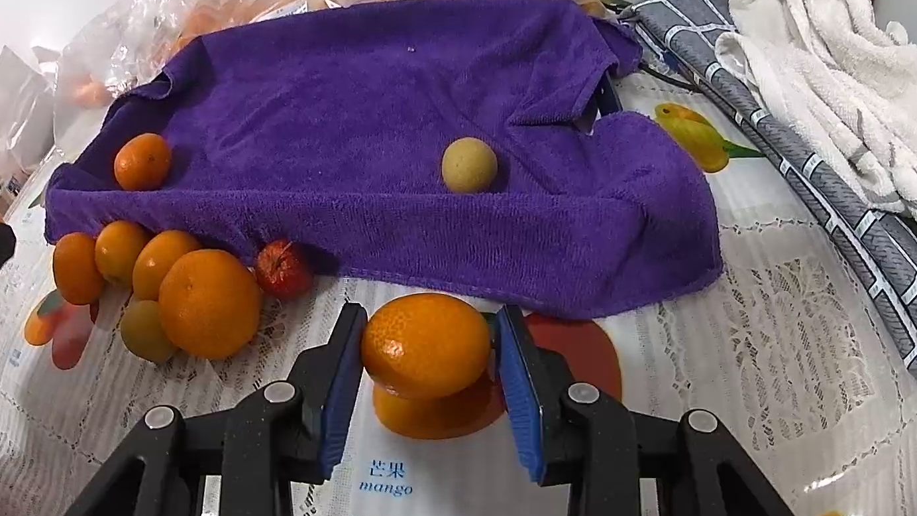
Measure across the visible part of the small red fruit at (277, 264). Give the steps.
Actual size ≈ 2.3 cm
Opposite edges: (268, 244), (295, 299)
Apparent size = √((295 - 268)² + (299 - 244)²) = 61 px
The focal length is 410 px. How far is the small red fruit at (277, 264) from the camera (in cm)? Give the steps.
Distance = focal length × actual size / apparent size = 410 × 2.3 / 61 = 15.5 cm
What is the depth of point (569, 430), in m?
0.07
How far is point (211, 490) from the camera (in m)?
0.10
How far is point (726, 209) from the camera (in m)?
0.16
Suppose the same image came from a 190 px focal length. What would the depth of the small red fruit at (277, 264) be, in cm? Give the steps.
Distance = focal length × actual size / apparent size = 190 × 2.3 / 61 = 7.2 cm
